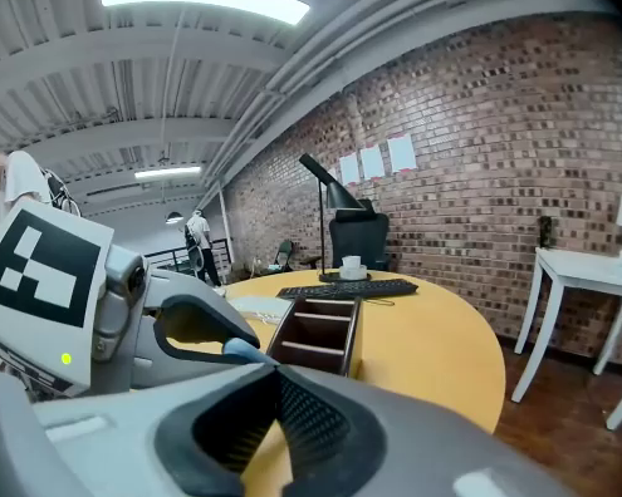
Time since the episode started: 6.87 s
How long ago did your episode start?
6.87 s ago
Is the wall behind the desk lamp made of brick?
Yes, it is.
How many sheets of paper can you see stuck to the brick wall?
Three sheets.
How far does the camera sit from the wooden box at (323, 325)? Answer in a sentence.
From where the picture was taken, the wooden box at (323, 325) is about 254mm away.
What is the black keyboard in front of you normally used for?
It is used for typing text and commands into a computer.
